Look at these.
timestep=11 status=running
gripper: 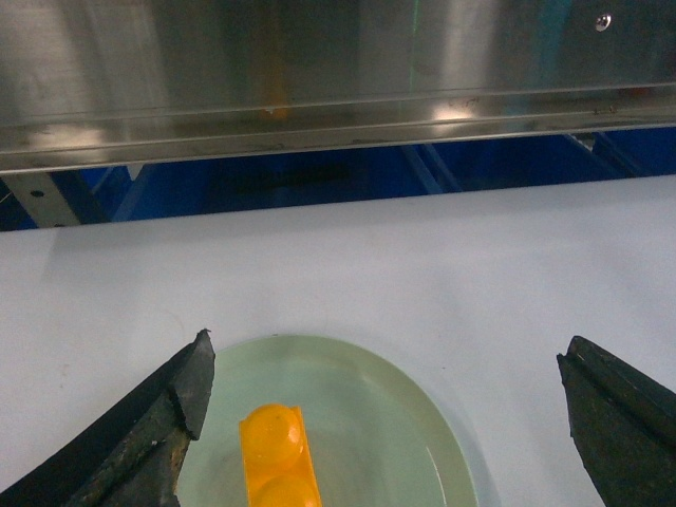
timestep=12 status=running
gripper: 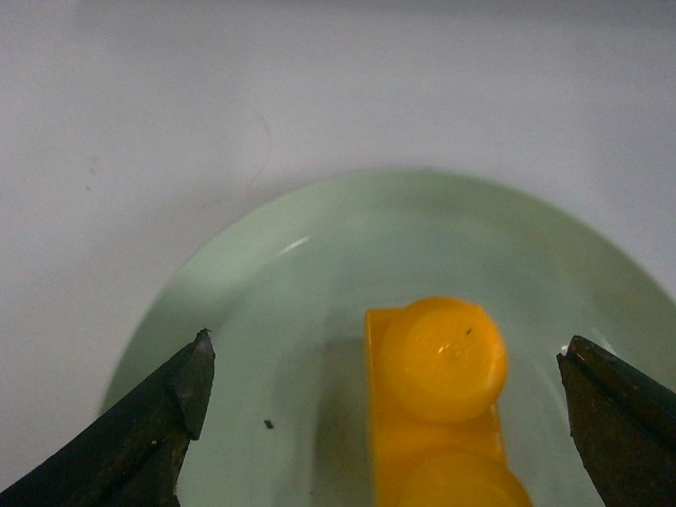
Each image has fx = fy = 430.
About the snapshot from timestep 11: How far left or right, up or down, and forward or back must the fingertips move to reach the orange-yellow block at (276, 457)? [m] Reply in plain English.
0.037 meters left, 0.088 meters down and 0.035 meters forward, relative to the hand.
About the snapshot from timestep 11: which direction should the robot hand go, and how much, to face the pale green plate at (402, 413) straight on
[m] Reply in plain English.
Correction is 0.023 meters right and 0.125 meters down.
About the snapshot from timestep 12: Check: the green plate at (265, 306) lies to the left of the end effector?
Yep.
